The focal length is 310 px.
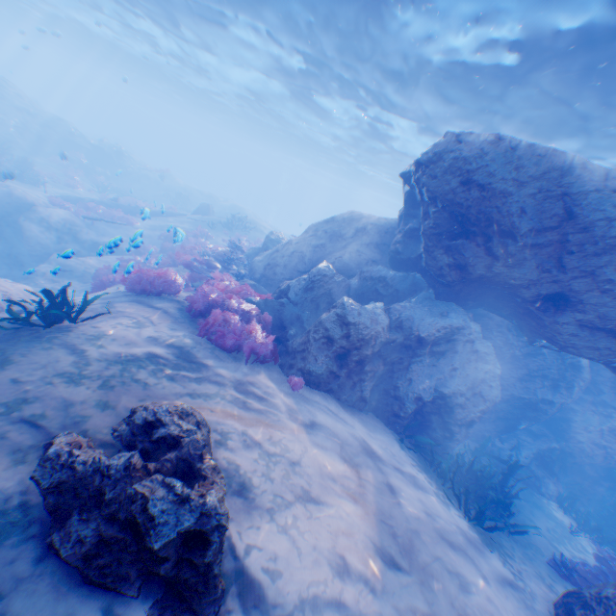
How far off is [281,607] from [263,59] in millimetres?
24419

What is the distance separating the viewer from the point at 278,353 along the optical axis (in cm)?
831

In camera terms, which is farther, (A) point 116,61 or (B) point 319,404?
(A) point 116,61

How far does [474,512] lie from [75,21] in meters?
45.5

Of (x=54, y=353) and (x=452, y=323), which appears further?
(x=452, y=323)

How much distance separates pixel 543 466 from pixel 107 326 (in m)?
14.5

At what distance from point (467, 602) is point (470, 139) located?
8.32 m

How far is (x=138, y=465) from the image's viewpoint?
9.46 feet

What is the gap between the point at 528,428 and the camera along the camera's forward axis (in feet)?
39.9

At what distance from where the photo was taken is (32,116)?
27047 millimetres

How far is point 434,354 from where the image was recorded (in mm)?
8570

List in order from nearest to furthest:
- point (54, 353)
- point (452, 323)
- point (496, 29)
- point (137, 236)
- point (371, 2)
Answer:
1. point (54, 353)
2. point (137, 236)
3. point (452, 323)
4. point (496, 29)
5. point (371, 2)

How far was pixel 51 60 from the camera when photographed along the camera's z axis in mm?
64438

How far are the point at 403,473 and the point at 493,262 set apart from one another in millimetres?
5026

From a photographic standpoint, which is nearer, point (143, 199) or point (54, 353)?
point (54, 353)

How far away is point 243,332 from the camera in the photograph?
24.0 ft

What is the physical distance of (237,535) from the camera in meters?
3.39

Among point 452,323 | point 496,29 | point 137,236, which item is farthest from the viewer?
point 496,29

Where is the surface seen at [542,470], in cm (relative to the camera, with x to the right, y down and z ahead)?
(834, 577, 1096)

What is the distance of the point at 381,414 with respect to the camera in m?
8.60

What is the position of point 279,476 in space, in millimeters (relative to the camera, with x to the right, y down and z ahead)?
(-395, 2352, 4289)

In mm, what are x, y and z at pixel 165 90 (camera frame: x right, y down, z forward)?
(-20274, -30786, 43688)

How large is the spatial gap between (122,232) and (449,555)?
73.1 ft
